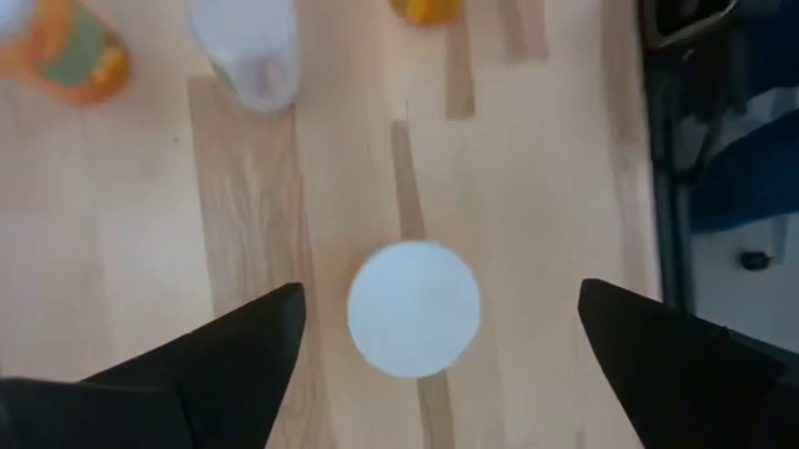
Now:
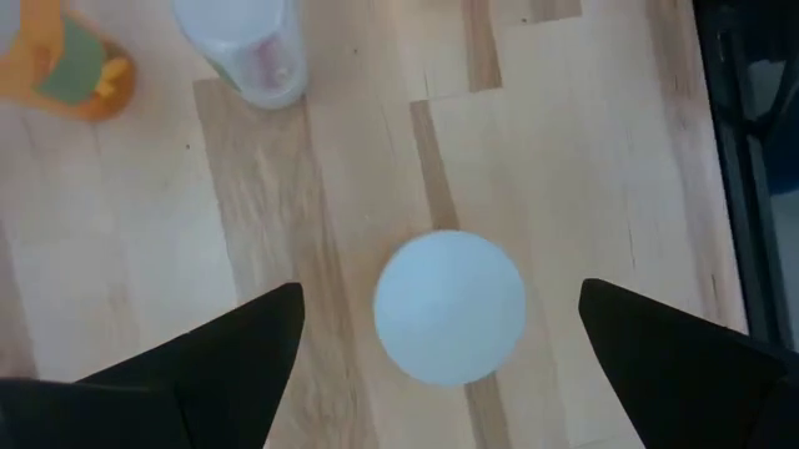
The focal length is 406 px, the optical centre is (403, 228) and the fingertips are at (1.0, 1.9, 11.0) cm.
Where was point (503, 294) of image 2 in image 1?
[464, 298]
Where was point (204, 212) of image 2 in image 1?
[185, 205]
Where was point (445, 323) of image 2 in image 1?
[411, 320]
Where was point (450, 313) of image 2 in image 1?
[416, 311]
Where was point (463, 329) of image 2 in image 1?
[427, 326]
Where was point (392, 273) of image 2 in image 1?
[367, 275]
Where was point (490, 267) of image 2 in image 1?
[454, 274]
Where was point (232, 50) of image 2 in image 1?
[237, 57]
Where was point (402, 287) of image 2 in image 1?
[377, 286]
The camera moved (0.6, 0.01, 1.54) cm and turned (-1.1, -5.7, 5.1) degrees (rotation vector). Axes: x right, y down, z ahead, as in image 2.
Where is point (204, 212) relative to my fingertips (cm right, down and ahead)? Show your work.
Same point in image 1: (185, 205)
Lens distortion: small
Corrected for the turn = (185, 205) rotated by (1.1, 5.7, -5.1) degrees = (233, 215)
Disparity in x = 233 − 204 = 29 px
Pixels from centre = 233 − 403 = -170 px
Depth = (focal length × move right − pixels from centre × move ahead) / disparity = (406 × 0.6 − (-170) × 1.54) / 29 = (243.6 − (-261.8)) / 29 = 505.4 / 29 = 17.4 cm
Right of the camera = (x − centre x) × depth / focal length = (204 − 403) × 17.4 / 406 = -8.5 cm
Down from the camera = (y − centre y) × depth / focal length = (212 − 228) × 17.4 / 406 = -0.7 cm
Offset = (right, down, depth) − fingertips = (-8.5, -0.7, 17.4) − (1.0, 1.9, 11.0) = (-9.5, -2.6, 6.4) cm
Between the fingers? no
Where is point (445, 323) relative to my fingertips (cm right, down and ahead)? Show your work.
Same point in image 1: (411, 320)
Lens distortion: small
Corrected for the turn = (411, 320) rotated by (1.1, 5.7, -5.1) degrees = (459, 310)
Disparity in x = 459 − 445 = 14 px
Pixels from centre = 459 − 403 = 56 px
Depth = (focal length × move right − pixels from centre × move ahead) / disparity = (406 × 0.6 − 56 × 1.54) / 14 = (243.6 − 86.24) / 14 = 157.36 / 14 = 11.2 cm
Right of the camera = (x − centre x) × depth / focal length = (445 − 403) × 11.2 / 406 = 1.2 cm
Down from the camera = (y − centre y) × depth / focal length = (323 − 228) × 11.2 / 406 = 2.6 cm
Offset = (right, down, depth) − fingertips = (1.2, 2.6, 11.2) − (1.0, 1.9, 11.0) = (0.2, 0.7, 0.2) cm
Between the fingers? yes
